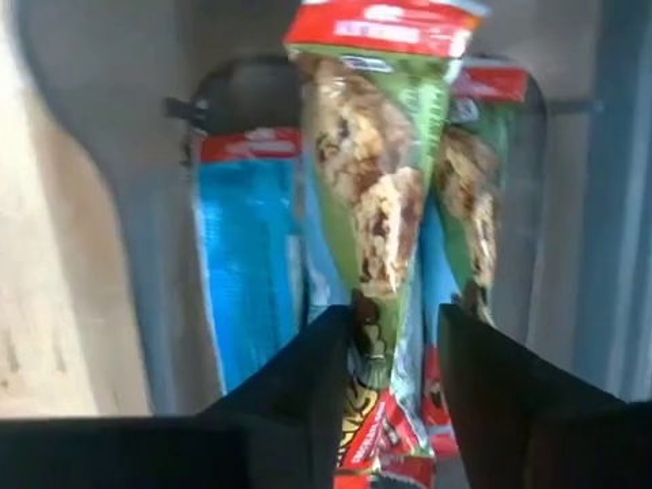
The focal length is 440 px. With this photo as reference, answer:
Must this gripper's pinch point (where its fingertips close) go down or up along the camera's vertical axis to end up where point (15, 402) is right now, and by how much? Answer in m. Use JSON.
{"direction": "down", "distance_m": 0.033}

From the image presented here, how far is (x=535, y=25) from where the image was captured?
0.477ft

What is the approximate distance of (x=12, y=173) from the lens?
0.13 m

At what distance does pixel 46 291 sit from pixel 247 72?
0.09 m

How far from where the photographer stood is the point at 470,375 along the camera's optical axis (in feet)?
0.26

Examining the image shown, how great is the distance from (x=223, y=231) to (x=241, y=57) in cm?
5.5

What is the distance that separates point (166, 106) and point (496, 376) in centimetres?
11.8

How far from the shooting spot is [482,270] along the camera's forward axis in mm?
109

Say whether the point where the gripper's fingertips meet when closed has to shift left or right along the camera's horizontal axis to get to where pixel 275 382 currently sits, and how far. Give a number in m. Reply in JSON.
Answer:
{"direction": "left", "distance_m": 0.024}

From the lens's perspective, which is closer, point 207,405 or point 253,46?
point 253,46

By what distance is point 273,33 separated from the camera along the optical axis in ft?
0.44

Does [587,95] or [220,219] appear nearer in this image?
[220,219]

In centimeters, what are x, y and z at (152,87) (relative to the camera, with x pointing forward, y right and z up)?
(13.4, -5.1, 4.7)

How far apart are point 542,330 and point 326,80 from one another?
0.458 feet

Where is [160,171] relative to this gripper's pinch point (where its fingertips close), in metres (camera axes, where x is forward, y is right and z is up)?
(0.031, -0.067, 0.042)

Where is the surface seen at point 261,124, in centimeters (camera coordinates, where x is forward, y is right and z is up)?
(14.0, -2.0, 3.8)

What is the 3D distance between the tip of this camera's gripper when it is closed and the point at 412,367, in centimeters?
1.3

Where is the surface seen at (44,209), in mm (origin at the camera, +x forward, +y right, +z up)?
(137, -85, 10)

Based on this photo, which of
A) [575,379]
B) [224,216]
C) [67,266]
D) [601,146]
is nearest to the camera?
[575,379]

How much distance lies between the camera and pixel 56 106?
131 millimetres

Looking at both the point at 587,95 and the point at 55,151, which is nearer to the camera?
the point at 55,151

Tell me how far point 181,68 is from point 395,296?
0.09 m

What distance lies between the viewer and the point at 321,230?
100 millimetres

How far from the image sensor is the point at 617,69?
156mm

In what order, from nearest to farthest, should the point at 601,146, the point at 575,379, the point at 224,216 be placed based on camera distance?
the point at 575,379 → the point at 224,216 → the point at 601,146

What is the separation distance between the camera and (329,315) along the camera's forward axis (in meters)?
0.10

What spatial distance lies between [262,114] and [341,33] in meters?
0.06
